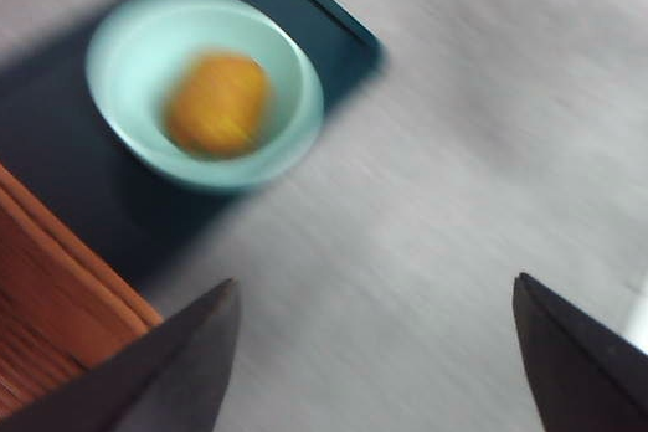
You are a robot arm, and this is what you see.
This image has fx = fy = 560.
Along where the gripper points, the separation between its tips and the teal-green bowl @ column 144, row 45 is 0.243 meters.
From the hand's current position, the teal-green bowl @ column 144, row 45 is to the left.
